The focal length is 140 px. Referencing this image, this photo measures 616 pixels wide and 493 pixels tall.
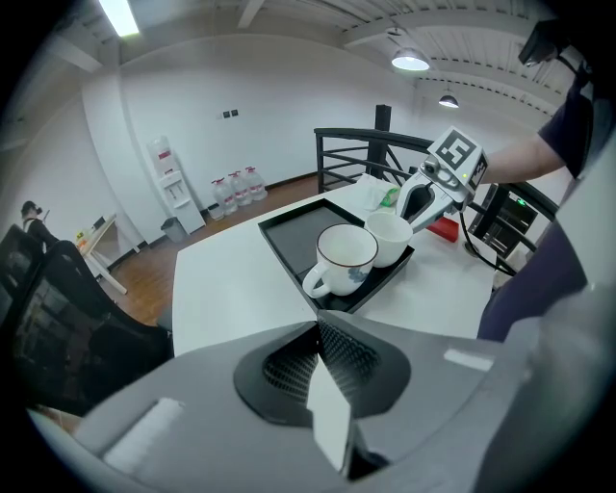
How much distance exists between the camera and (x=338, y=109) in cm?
215.1

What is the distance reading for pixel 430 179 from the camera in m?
0.197

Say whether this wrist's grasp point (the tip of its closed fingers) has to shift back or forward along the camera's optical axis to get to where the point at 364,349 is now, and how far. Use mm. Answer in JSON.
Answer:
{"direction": "back", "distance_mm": 47}

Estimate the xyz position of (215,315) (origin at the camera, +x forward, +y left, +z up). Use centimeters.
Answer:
(22.5, 18.0, -13.5)

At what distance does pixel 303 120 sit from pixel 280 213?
8.419ft

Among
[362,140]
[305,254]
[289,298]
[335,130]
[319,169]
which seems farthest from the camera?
[319,169]

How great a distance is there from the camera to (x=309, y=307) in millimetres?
236

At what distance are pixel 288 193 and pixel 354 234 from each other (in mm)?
2421

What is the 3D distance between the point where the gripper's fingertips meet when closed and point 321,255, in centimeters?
7.0

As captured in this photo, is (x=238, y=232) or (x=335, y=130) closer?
(x=238, y=232)

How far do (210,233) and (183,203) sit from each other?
0.556 meters

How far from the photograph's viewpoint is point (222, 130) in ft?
5.234

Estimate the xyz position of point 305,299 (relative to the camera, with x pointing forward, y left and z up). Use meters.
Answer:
(0.247, 0.011, -0.101)

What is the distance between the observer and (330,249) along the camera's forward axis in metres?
0.217

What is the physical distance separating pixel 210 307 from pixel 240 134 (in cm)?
249.1

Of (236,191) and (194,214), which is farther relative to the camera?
(236,191)

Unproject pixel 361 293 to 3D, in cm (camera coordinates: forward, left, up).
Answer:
(23.0, -8.4, -8.5)

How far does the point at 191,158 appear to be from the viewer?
1555mm

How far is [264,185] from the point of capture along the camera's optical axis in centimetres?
236.3

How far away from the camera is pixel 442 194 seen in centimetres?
18.4

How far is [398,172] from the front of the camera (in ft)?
2.535

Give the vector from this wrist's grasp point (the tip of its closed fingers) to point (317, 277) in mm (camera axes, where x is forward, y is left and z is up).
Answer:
(62, 1, 11)

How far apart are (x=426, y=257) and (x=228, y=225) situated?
215.3 cm

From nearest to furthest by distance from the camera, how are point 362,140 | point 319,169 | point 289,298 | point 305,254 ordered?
point 289,298 → point 305,254 → point 362,140 → point 319,169

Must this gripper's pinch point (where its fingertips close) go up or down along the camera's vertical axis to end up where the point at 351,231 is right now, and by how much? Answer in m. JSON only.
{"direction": "up", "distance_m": 0.070}

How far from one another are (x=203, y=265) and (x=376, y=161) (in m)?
2.143

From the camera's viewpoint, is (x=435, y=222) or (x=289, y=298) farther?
(x=435, y=222)
